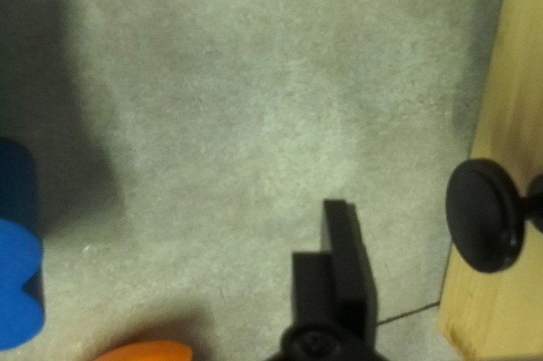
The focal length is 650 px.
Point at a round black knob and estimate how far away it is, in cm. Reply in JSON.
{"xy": [488, 211], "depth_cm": 16.6}
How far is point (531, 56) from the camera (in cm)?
17.5
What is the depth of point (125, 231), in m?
0.193
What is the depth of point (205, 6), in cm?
16.6
